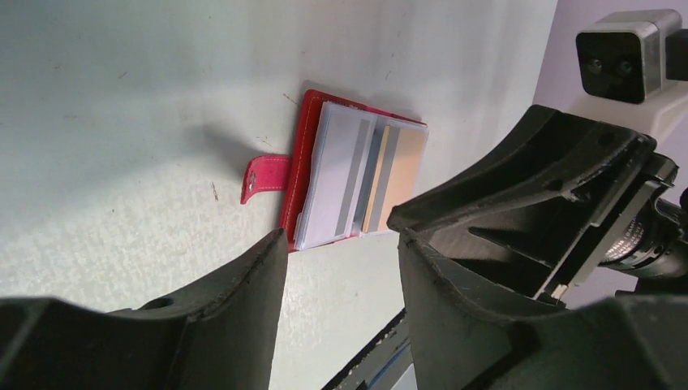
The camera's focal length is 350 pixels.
The distance from the camera to point x=212, y=257 is nineteen centimetres.
The straight-line distance between point x=64, y=184 and point x=443, y=209 is eighteen centimetres.
The depth of point x=313, y=353 exceeds that of point x=204, y=94 by fifteen centimetres.
The depth of point x=379, y=208 exceeds that of point x=67, y=228 by fifteen centimetres.
Comparing point x=64, y=184 and point x=443, y=209, the smaller distance from the camera belongs to point x=64, y=184.
